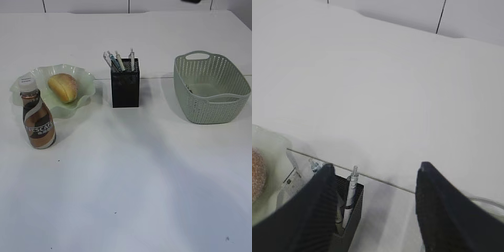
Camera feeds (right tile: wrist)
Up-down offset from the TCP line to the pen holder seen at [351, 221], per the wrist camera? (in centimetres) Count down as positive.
19.1
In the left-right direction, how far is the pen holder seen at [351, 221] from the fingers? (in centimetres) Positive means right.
-2.9
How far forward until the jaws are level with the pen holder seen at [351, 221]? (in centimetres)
15.1
